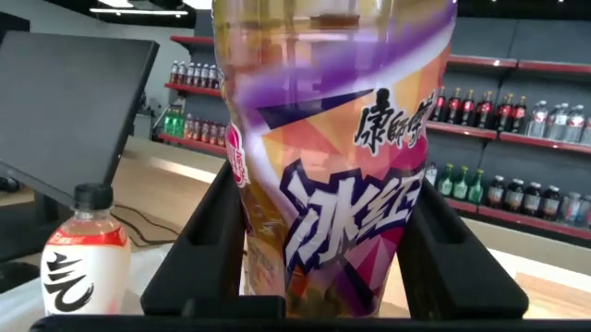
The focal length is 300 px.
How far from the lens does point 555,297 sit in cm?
39.9

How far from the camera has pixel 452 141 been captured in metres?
1.81

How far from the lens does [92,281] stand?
0.23 meters

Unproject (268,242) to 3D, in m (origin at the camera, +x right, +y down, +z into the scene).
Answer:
(-0.007, 0.022, 0.087)

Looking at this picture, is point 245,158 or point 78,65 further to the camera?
point 78,65

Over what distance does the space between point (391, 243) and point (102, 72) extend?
0.54m

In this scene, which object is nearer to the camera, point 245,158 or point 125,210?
point 245,158

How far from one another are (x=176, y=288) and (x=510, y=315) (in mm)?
73

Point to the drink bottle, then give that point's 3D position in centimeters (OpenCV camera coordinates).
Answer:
(82, 263), at (-15.4, 7.0, 22.0)

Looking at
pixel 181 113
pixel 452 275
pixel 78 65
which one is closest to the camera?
pixel 452 275

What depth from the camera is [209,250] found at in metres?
0.08

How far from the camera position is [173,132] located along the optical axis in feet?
7.40

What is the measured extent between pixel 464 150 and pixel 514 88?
1.418ft

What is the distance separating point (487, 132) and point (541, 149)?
0.34 m

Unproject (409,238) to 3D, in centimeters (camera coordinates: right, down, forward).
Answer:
(3.6, 2.2, 9.3)

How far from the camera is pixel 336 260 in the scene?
0.275ft

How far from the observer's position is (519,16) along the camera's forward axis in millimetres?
1815

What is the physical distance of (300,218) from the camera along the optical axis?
7.8 centimetres
